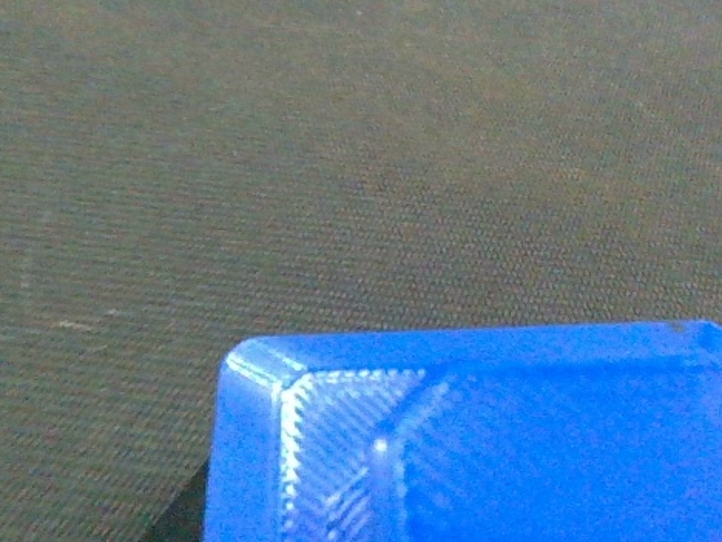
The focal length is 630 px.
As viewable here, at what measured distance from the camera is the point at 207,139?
0.614 ft

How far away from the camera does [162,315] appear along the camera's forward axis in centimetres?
14.9

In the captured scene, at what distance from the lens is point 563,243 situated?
0.551 feet

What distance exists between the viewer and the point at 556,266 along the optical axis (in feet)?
0.534

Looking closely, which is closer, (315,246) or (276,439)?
(276,439)

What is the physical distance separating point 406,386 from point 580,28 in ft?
0.695

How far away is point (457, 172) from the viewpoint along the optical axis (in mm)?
182

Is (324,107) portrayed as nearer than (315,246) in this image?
No

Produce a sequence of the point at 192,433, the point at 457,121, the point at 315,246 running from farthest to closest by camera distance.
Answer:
1. the point at 457,121
2. the point at 315,246
3. the point at 192,433

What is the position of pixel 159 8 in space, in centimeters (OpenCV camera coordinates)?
(-7.4, -9.6, 23.1)

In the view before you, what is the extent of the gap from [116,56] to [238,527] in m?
0.190

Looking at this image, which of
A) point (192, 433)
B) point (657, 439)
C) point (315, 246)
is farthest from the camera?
point (315, 246)

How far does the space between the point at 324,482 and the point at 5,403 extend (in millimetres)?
103

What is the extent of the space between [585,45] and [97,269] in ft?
0.603

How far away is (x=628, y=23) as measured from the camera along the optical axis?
239mm

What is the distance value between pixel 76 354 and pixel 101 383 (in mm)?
11

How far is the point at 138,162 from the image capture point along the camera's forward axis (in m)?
0.180

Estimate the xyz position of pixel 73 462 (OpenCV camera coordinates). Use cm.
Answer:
(-5.8, 3.9, 12.7)

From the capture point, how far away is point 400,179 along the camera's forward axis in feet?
0.583

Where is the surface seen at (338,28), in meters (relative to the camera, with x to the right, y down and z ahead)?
(-0.008, -0.088, 0.227)

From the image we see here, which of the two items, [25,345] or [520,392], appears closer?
[520,392]

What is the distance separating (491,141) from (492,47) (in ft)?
0.170

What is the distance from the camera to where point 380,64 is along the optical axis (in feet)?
0.701
